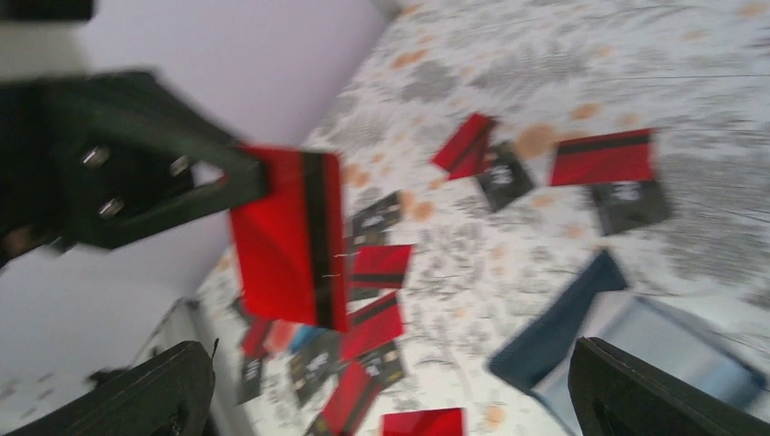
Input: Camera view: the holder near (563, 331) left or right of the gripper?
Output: right
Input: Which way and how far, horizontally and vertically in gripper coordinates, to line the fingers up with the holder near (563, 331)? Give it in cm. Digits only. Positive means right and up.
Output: 10.6, -9.6
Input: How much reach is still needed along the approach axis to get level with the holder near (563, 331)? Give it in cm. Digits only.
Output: 12.2
